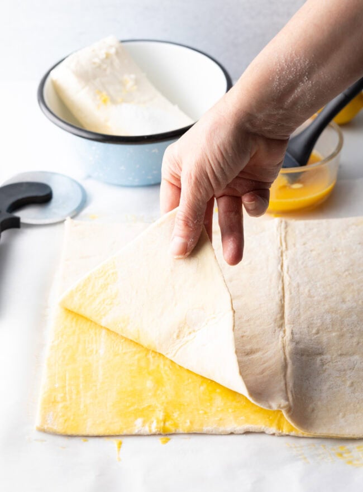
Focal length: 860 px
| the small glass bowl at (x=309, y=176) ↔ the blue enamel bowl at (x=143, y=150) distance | 14.6 cm |
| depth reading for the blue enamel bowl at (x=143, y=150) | 74.9 cm |
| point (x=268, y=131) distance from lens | 60.5 cm |
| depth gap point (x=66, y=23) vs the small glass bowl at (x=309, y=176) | 16.9 cm |
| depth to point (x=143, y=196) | 79.2 cm |
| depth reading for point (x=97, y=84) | 79.9 cm |
